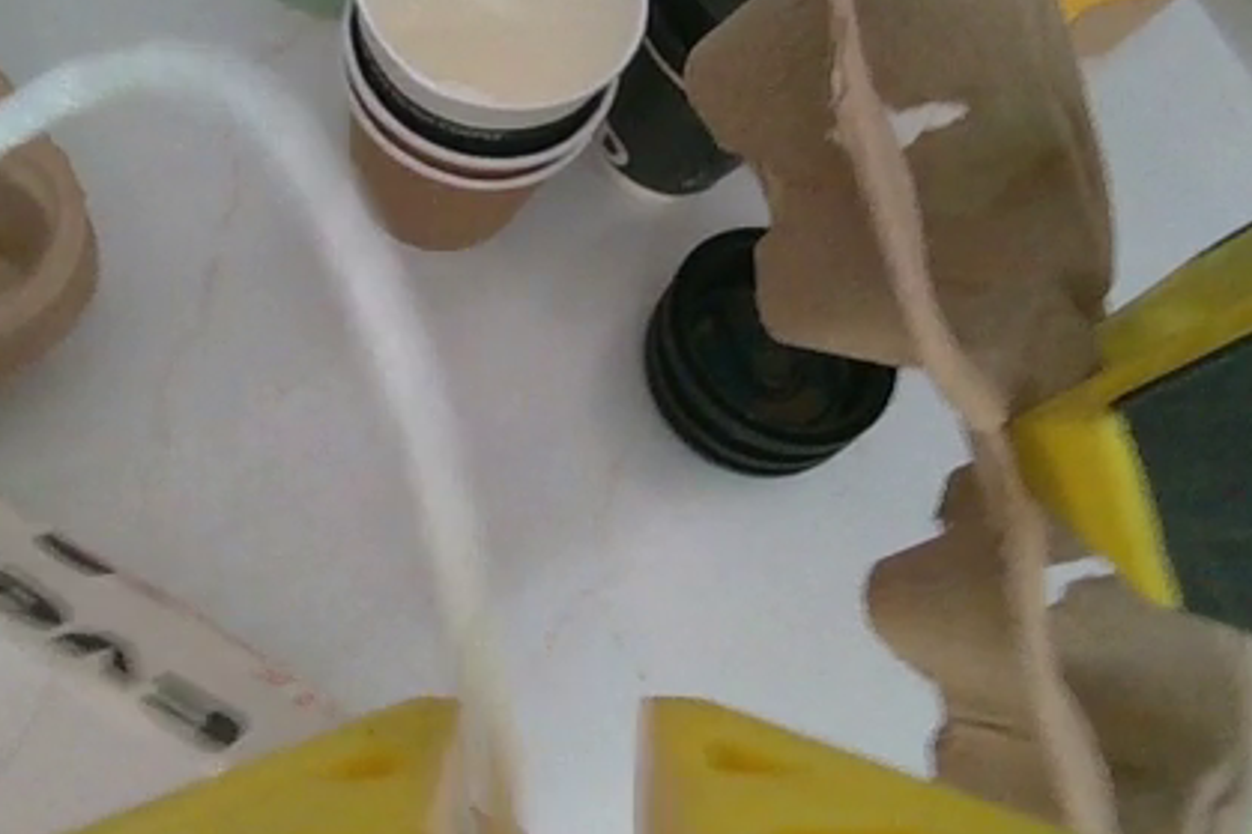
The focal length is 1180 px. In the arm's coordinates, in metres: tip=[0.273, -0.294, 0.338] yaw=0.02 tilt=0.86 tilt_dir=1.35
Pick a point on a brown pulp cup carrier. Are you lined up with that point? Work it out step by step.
Brown pulp cup carrier: at (963, 144)
Going straight down, the gripper lands at: (296, 781)
Offset right in the image ≈ 0.124 m
Offset up in the image ≈ 0.130 m
Image right, in the arm's axes = (cos(yaw), sin(yaw)) = (cos(0.02), sin(0.02)) = (1.000, 0.020)
Image up, in the arm's axes = (-sin(yaw), cos(yaw)) = (-0.020, 1.000)
Move = offset right * image right + offset up * image up = 0.124 * (1.000, 0.020) + 0.130 * (-0.020, 1.000) = (0.121, 0.132) m
Goal = tip + move = (0.273, -0.294) + (0.121, 0.132) = (0.394, -0.162) m
Distance to move = sqrt(0.121^2 + 0.132^2) = 0.179 m
Lined up (within 0.02 m)? 0.179 >= 0.02, so no
